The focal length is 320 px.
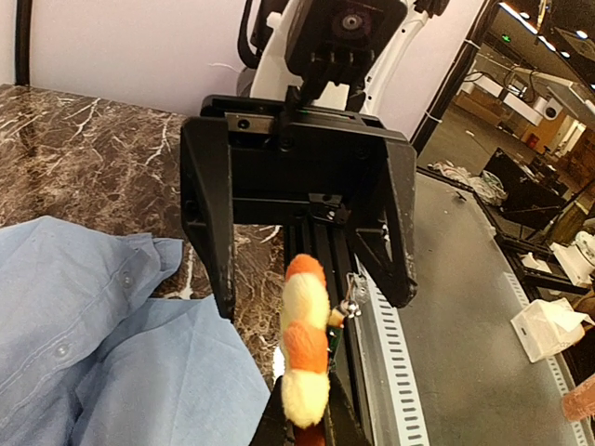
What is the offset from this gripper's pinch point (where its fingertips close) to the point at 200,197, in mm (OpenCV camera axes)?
(-37, -63, 25)

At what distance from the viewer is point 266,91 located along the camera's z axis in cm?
18.8

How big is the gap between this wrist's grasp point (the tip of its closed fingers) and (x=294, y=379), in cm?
3.0

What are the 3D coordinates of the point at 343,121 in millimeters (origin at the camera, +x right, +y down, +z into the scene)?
(26, -51, 156)

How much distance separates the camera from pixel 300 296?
0.274 feet

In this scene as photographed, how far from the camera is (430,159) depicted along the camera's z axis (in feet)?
10.224

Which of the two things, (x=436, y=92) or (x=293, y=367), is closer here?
(x=293, y=367)

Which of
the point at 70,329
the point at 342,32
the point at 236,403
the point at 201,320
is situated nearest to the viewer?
the point at 342,32

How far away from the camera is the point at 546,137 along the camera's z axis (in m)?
3.879

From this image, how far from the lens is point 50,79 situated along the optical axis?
579 millimetres

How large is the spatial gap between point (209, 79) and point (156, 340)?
563mm

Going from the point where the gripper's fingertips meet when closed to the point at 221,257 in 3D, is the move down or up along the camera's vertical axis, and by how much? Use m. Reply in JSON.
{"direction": "up", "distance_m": 0.042}

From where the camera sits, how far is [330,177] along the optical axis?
0.562 feet

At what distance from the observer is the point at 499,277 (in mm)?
556

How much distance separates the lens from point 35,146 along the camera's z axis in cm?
39.4

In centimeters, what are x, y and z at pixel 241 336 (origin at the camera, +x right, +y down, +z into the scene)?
(-5.2, 11.7, 30.8)

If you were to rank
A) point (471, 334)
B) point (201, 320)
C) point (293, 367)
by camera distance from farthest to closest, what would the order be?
point (471, 334), point (201, 320), point (293, 367)

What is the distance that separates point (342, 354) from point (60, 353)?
10.94 inches

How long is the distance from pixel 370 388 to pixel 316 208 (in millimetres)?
232

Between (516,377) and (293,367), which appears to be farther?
(516,377)

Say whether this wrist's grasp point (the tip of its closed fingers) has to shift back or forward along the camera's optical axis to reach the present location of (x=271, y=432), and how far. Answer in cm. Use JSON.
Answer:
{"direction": "back", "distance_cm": 3.2}

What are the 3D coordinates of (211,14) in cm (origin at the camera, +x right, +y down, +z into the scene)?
(-16.4, -41.9, 53.9)

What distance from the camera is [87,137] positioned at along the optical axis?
1.496 ft

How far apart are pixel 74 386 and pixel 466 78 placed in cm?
83.9

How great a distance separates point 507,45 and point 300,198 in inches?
203.56

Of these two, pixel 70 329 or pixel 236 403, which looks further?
pixel 236 403

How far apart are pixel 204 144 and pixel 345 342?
29.8 cm
